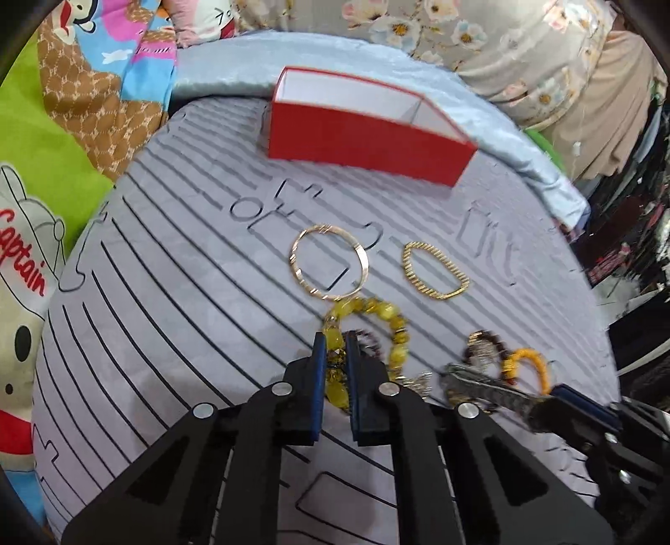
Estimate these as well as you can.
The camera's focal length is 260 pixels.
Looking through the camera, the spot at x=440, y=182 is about 28 cm away.
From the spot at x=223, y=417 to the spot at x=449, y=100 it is 77 cm.
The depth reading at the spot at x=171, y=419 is 10 cm.
